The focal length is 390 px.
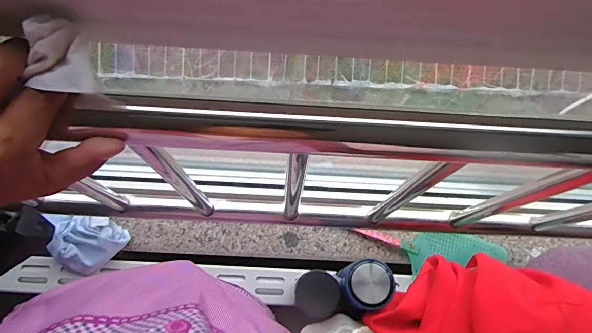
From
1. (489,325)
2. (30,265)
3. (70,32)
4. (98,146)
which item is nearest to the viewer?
(70,32)

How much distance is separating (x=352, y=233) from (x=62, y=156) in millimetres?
556

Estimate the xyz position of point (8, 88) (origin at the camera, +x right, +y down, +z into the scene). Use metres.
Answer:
(-0.167, -0.045, 0.227)

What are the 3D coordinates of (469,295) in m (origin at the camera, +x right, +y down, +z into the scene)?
(0.201, 0.150, 0.453)

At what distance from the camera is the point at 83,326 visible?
0.283 m

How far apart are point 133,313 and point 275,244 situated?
0.419 metres

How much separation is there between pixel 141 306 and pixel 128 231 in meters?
0.422

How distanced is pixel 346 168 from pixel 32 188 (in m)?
0.556

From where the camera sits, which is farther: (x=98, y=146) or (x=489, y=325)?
(x=489, y=325)

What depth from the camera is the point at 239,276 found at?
2.226 feet

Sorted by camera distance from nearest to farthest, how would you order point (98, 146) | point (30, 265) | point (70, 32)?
point (70, 32) → point (98, 146) → point (30, 265)

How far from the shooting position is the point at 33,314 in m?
0.305

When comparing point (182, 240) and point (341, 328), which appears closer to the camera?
point (341, 328)

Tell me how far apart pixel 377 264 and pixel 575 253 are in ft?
0.898

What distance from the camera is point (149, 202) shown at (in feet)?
1.995

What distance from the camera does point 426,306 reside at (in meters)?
0.478

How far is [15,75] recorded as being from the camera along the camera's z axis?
22.8 cm

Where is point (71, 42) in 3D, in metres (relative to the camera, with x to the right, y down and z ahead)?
(-0.131, -0.072, 0.227)

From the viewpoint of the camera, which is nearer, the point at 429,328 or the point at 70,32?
the point at 70,32

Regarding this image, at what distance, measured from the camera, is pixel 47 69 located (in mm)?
233

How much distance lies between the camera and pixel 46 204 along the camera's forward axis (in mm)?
585

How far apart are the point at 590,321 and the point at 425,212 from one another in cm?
25.4

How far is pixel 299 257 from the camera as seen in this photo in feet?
2.331
